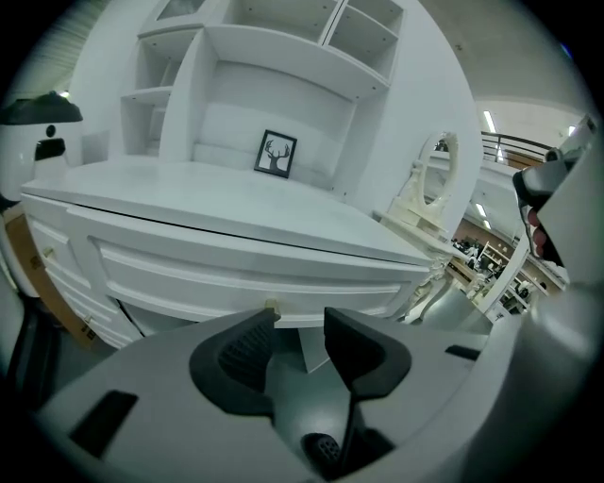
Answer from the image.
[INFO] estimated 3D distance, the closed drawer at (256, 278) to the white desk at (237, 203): 10.0 cm
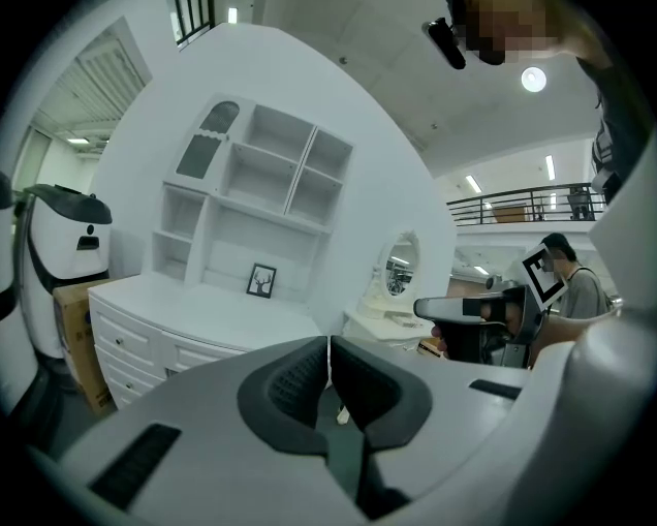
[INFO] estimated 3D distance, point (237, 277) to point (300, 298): 48.2 cm
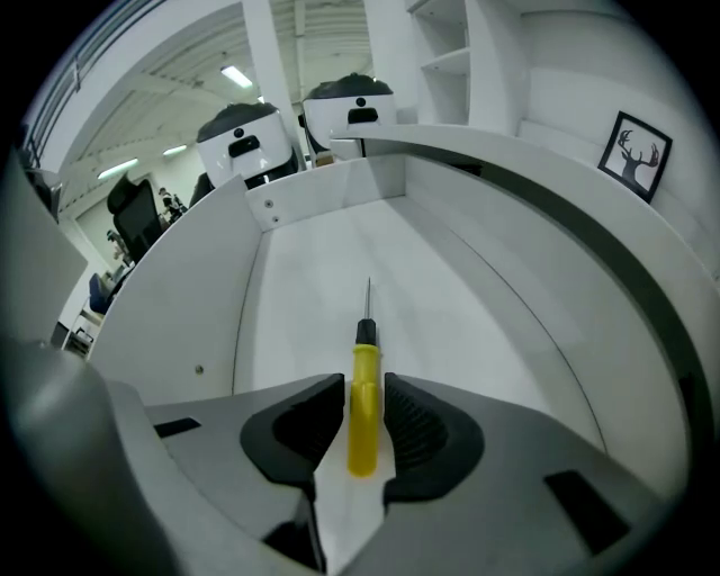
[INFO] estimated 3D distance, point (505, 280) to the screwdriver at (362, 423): 19.9 cm
